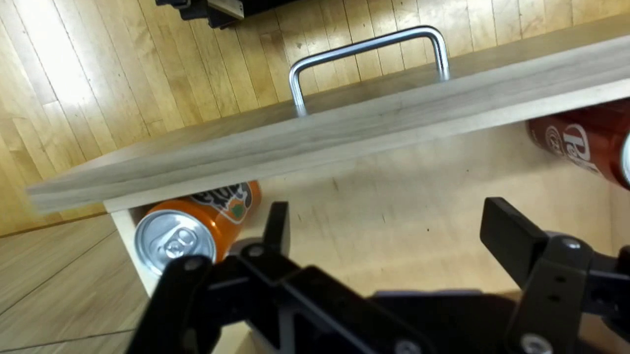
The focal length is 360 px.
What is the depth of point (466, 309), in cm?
8.8
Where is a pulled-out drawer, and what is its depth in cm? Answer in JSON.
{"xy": [394, 191], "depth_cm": 31.0}
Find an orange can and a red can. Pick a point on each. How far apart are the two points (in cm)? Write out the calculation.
Orange can: pixel (204, 221), depth ≈ 22.2 cm
Red can: pixel (585, 139), depth ≈ 20.7 cm
Gap across the image ≈ 23.0 cm
Depth gap = 22.2 - 20.7 = 1.5 cm
Straight-line distance = √(gap across the image² + depth gap²) = √(23.0² + 1.5²) = 23.0 cm
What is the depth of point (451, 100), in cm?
17.9
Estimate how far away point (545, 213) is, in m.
0.302
